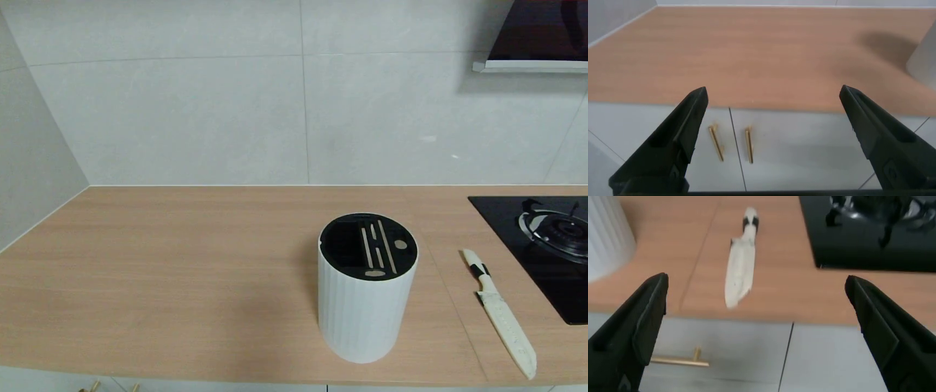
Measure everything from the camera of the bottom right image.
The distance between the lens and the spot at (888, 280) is 382mm.
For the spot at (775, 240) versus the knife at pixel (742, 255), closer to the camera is the knife at pixel (742, 255).
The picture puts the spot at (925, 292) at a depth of 371mm.
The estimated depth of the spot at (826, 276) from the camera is 376mm.
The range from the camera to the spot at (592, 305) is 307mm.
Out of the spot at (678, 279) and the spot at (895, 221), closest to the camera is the spot at (678, 279).
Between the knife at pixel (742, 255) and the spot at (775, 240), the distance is 89mm.
